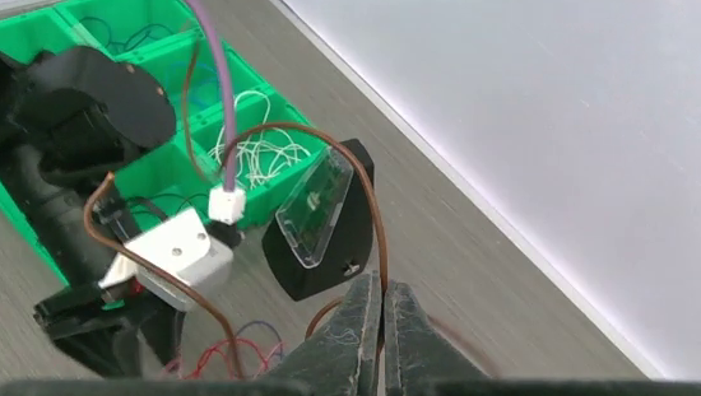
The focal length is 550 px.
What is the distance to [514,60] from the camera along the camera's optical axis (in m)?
0.684

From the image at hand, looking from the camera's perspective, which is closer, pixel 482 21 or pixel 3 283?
pixel 3 283

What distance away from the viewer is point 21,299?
57.4cm

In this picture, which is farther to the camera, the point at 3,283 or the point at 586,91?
the point at 586,91

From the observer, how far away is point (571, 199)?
27.81 inches

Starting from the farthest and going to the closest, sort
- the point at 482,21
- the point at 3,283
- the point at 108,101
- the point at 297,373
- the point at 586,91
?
the point at 482,21 → the point at 586,91 → the point at 3,283 → the point at 108,101 → the point at 297,373

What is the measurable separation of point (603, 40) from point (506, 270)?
12.42 inches

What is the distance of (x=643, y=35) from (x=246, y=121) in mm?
466

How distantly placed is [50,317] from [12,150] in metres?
0.114

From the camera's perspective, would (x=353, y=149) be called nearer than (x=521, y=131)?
Yes

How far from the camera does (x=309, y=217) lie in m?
0.579

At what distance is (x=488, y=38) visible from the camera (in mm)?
699

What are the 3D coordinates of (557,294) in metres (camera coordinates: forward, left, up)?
(0.735, -0.286, -0.134)

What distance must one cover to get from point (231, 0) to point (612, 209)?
0.667 metres

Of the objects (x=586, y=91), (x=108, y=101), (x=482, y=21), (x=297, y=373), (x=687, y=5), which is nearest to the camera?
(x=297, y=373)

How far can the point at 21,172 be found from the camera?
1.140ft

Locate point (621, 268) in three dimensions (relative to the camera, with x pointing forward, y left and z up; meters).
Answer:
(0.693, -0.356, -0.092)

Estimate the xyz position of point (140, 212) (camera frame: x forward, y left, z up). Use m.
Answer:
(0.659, 0.242, -0.017)

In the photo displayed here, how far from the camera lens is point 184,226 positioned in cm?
33.3

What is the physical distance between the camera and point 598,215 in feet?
2.248

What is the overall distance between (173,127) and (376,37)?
55.8 cm

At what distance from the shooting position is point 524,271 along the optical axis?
74.3 cm

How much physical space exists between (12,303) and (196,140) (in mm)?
253
